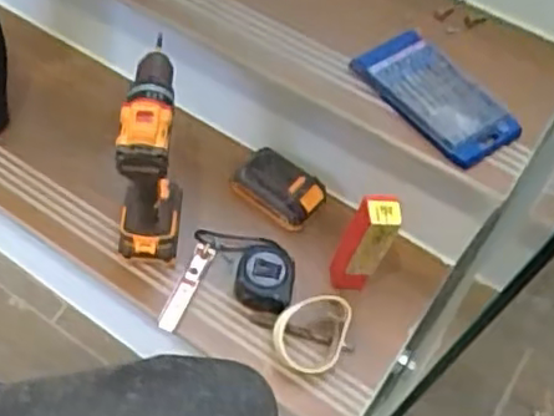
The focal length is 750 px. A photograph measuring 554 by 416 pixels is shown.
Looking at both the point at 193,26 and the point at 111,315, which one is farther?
the point at 111,315

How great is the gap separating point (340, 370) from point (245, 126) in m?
0.347

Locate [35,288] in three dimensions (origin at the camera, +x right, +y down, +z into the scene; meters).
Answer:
(-0.366, 0.122, 1.096)

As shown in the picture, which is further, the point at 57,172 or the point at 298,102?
the point at 57,172

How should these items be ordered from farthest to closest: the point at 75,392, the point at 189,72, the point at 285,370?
the point at 189,72, the point at 285,370, the point at 75,392

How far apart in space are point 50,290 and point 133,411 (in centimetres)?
65.9

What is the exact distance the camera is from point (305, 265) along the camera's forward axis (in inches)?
39.16

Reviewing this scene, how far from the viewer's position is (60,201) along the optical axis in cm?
98.3

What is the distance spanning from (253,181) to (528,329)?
60.1 centimetres

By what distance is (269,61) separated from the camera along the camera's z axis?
920mm

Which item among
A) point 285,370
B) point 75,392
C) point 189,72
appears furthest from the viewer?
point 189,72

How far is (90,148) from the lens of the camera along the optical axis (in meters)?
1.033

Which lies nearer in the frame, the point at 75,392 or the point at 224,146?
the point at 75,392

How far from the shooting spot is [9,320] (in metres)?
1.057

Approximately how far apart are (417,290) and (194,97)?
1.284ft

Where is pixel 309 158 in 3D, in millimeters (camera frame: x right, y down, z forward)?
(40, -64, 1009)

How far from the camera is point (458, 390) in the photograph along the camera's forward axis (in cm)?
118.4

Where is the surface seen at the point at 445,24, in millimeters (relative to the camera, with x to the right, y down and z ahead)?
(210, -233, 1017)

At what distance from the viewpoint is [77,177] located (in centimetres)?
104.5

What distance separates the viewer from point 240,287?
2.992 feet

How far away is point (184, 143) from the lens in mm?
1069

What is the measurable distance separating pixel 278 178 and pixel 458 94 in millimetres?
236

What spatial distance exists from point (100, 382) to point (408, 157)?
52.1 cm
